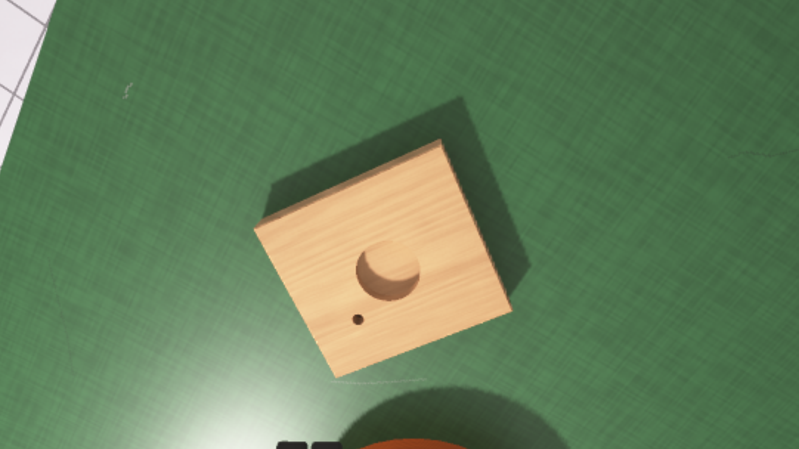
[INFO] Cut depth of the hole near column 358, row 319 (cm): 0.6
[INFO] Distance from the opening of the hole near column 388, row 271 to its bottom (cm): 0.5
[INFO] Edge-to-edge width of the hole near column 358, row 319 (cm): 0.4
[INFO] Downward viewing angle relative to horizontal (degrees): 73
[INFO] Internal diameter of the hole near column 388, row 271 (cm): 2.2
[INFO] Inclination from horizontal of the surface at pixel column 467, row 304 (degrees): 0
